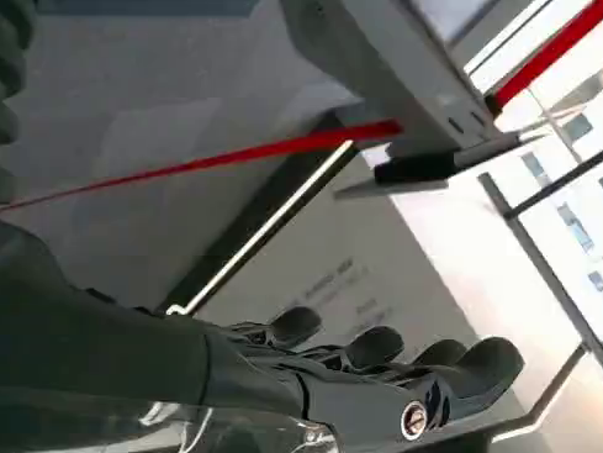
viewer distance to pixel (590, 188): 327 centimeters
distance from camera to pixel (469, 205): 341 centimeters
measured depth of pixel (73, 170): 232 centimeters
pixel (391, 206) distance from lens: 303 centimeters
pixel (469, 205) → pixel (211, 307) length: 211 centimeters
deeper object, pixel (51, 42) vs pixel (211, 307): pixel (211, 307)
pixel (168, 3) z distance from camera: 174 centimeters
